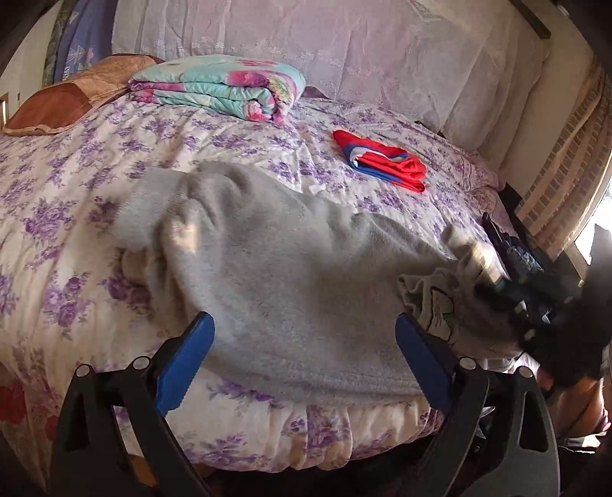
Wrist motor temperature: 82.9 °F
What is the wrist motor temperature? The wrist motor temperature is 82.9 °F.
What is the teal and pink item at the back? A folded floral quilt
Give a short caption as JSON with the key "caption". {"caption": "Robot grippers handling a grey garment on a floral bed"}
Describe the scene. A grey garment lies on a bed with a purple floral cover, with a gripper's blue-padded jaws in front of it. Further back are a folded teal and pink quilt, a red and blue cloth, and a brown cushion. Another dark gripper, blurred, is at the right by the garment.
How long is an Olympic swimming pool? An Olympic swimming pool is 50 metres long.
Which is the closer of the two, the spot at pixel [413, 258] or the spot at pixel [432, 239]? spot at pixel [413, 258]
